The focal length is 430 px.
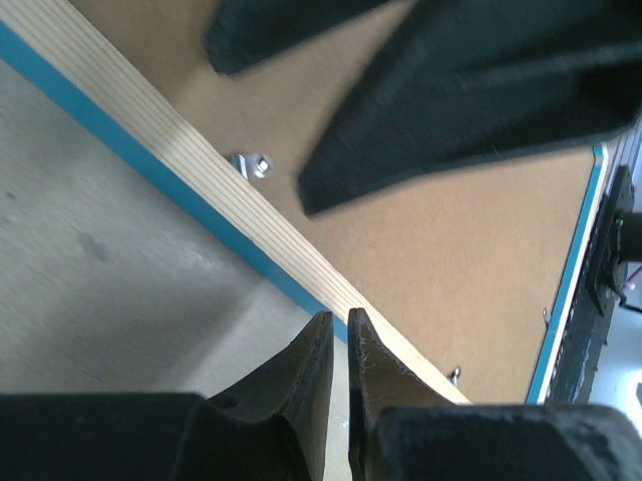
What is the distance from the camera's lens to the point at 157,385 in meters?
0.144

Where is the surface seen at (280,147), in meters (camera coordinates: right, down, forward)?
(-0.015, -0.036, 0.171)

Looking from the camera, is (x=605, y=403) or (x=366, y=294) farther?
(x=605, y=403)

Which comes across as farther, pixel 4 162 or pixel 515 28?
pixel 4 162

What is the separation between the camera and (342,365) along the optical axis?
0.196 meters

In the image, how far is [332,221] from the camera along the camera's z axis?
18.8cm

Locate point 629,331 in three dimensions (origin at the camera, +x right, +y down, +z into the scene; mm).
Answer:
(451, 133, 583)

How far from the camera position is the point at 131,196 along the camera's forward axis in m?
0.137

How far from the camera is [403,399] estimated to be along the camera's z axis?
0.075 meters

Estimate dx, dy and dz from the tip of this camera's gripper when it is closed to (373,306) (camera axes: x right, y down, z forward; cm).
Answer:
(1.8, 0.5, 5.8)

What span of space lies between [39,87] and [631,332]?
2.433ft

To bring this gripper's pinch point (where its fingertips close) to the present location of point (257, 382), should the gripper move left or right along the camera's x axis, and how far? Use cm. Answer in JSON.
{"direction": "left", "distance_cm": 2.0}

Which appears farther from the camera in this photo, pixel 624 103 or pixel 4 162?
pixel 4 162

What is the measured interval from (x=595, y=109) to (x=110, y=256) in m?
0.136

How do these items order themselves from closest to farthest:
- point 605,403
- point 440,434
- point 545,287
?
point 440,434 → point 545,287 → point 605,403

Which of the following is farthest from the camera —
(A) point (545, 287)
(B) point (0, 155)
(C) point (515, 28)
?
(A) point (545, 287)

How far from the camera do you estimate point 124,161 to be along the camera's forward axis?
0.135 meters

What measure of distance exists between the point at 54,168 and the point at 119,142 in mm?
18

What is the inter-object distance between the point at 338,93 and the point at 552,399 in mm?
362

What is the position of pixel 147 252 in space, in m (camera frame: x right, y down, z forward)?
(-0.054, 0.004, 0.141)

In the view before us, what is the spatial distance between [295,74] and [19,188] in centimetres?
10.2

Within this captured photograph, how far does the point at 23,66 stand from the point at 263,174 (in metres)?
0.075

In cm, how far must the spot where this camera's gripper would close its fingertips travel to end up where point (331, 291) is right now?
3.6

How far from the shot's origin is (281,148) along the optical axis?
0.171m

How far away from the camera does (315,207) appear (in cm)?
9.4

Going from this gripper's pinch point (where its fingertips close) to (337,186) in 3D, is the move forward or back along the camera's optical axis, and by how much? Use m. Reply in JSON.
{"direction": "back", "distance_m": 0.058}

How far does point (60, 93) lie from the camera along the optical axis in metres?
0.121
